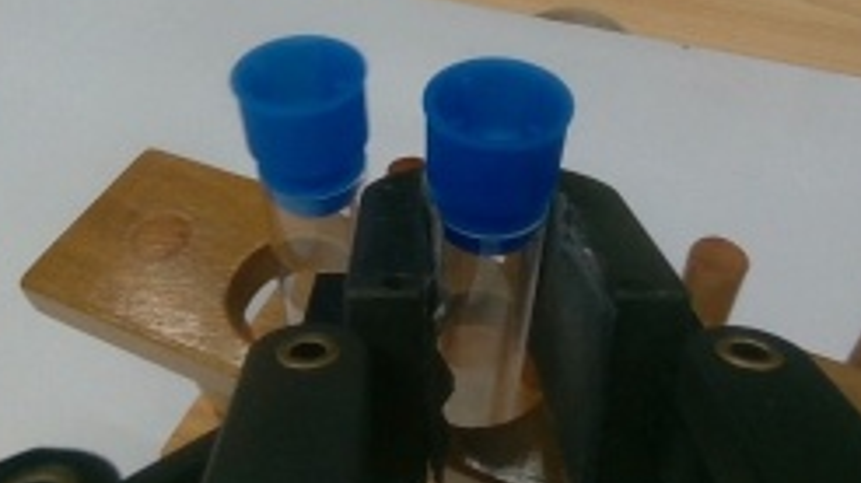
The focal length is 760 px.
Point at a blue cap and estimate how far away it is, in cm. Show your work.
Pixel: (299, 78)
Opposite edges: (299, 36), (299, 211)
Size in pixels = 211 − 36 = 175 px
Real size ≈ 2.2 cm
Distance from the camera = focal length × real size / size in pixels = 760 × 2.2 / 175 = 9.6 cm
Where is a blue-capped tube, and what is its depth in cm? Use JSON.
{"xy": [498, 103], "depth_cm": 7.8}
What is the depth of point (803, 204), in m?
0.23
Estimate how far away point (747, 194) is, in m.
0.23
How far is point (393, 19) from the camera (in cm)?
31.2
